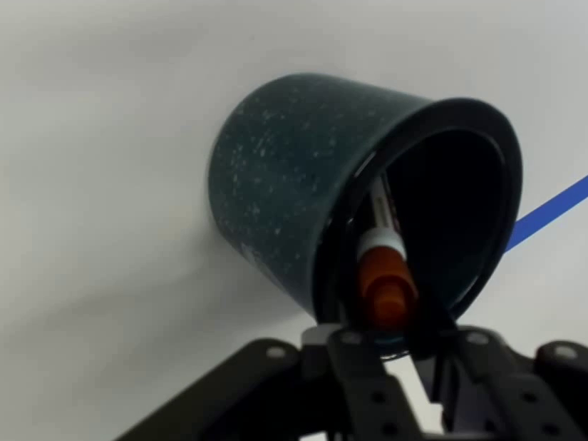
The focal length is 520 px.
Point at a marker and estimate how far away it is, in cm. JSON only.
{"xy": [388, 293], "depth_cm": 15.7}
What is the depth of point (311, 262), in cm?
16.3
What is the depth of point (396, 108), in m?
0.163
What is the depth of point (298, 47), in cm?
22.8
